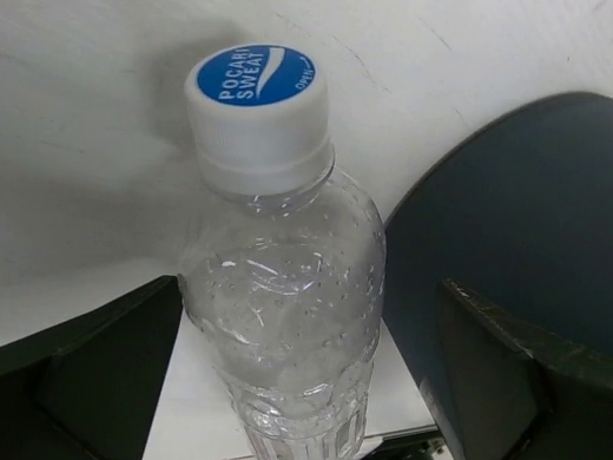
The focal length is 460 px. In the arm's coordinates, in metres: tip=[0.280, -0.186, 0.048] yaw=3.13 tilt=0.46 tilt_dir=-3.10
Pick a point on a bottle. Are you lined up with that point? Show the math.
Bottle: pixel (282, 271)
Spot straight below the gripper: (305, 287)
Error right in the image ≈ -0.009 m
Error up in the image ≈ 0.022 m
Image right, in the arm's axes = (cos(yaw), sin(yaw)) = (cos(3.13), sin(3.13)) = (-1.000, 0.012)
Image up, in the arm's axes = (-sin(yaw), cos(yaw)) = (-0.012, -1.000)
Move = error right · image right + error up · image up = -0.009 · (-1.000, 0.012) + 0.022 · (-0.012, -1.000) = (0.009, -0.022) m
Goal = tip + move = (0.280, -0.186) + (0.009, -0.022) = (0.289, -0.208) m
Distance to move = √(0.009² + (-0.022)²) = 0.024 m
Lined up (within 0.02 m)? 0.024 ≥ 0.02, so no
